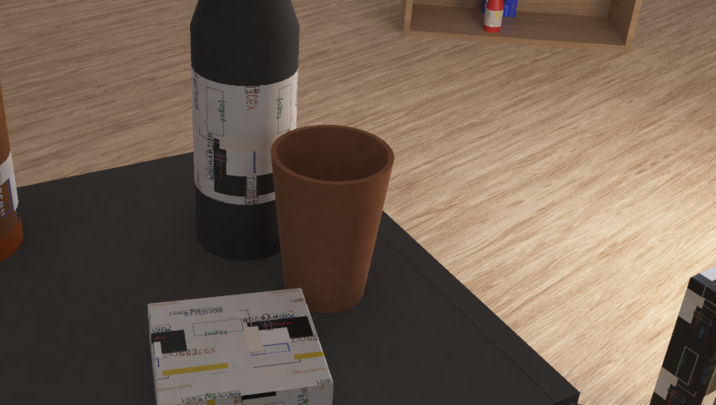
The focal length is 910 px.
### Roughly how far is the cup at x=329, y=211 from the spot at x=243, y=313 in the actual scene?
Around 6.8cm

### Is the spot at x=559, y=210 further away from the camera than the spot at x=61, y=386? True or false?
True

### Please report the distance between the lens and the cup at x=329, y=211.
Around 46.7cm

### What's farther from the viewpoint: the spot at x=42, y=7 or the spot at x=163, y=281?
The spot at x=42, y=7

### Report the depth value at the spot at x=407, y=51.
Around 214.7cm

